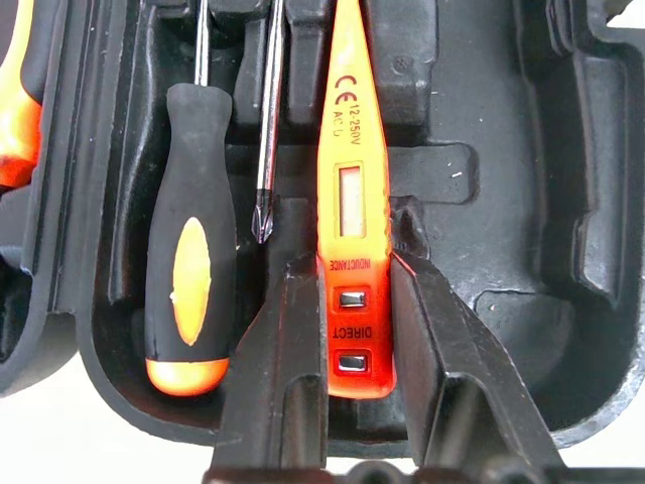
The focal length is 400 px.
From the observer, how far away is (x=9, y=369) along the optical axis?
0.335 ft

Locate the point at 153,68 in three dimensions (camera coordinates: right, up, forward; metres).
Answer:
(-0.049, 0.051, 0.114)

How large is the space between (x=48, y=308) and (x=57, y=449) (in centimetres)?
5.2

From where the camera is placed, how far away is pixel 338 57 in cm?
10.6

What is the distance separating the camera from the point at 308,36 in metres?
0.11

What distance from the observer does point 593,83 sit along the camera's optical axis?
0.10 metres

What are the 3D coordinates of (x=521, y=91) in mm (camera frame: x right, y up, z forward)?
(61, 47, 120)

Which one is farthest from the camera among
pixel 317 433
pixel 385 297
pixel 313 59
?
pixel 313 59

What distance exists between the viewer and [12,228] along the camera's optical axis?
108 mm

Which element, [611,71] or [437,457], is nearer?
[437,457]

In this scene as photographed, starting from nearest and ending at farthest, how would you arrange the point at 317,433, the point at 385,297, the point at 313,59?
1. the point at 317,433
2. the point at 385,297
3. the point at 313,59

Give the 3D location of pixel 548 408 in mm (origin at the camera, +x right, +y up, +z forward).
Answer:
(58, -42, 100)

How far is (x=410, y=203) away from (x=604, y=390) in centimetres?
6.6

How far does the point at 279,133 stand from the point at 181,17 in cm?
4.5

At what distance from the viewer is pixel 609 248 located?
0.10 metres

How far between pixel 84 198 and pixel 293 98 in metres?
0.06

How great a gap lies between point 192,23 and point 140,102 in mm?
30

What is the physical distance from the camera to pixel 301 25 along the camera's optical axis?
0.368ft

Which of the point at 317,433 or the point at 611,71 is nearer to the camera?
the point at 317,433

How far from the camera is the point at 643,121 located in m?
0.10

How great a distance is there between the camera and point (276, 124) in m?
0.11

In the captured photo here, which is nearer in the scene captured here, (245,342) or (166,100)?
(245,342)

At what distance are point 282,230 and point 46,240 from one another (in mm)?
62
